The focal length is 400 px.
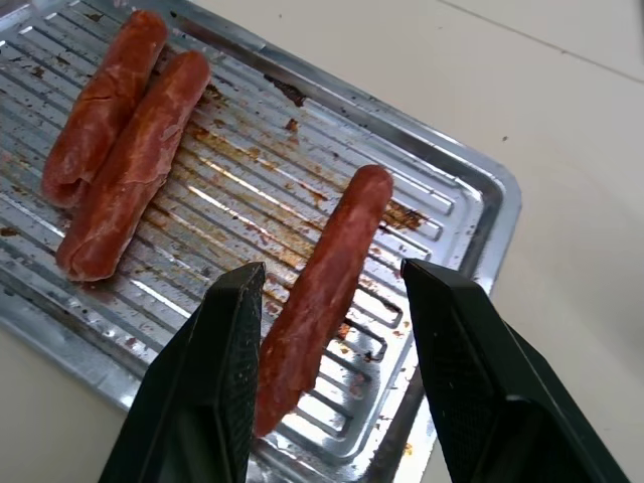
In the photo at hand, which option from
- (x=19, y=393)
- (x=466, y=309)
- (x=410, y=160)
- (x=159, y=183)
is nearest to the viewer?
(x=466, y=309)

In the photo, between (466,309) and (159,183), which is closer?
(466,309)

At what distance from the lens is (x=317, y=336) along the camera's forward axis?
5.07 inches

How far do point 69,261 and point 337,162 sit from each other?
0.351ft

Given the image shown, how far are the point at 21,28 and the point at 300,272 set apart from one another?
0.173 m

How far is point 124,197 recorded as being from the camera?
0.440 ft

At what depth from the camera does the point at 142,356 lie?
0.126m

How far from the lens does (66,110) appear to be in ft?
0.555

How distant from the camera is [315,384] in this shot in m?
0.130

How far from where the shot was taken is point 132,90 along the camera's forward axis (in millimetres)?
155

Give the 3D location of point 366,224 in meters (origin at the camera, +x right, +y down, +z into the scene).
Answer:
(0.020, -0.006, 0.148)

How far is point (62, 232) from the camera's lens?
0.142 meters

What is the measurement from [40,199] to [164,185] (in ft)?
0.149

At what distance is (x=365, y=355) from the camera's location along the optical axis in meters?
0.136

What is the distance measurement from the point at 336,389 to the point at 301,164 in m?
0.092

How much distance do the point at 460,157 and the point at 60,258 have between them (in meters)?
0.157

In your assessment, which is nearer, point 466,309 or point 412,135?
point 466,309

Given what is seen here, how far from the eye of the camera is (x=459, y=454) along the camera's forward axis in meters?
0.067

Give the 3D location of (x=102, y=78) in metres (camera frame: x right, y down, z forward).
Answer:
(-0.081, -0.062, 0.151)

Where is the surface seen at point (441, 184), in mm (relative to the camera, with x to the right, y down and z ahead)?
(55, -24, 171)

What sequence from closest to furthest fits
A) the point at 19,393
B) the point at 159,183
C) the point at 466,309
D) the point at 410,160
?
the point at 466,309 < the point at 19,393 < the point at 159,183 < the point at 410,160

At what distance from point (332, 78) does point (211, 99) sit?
0.185 feet

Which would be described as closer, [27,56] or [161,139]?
[161,139]
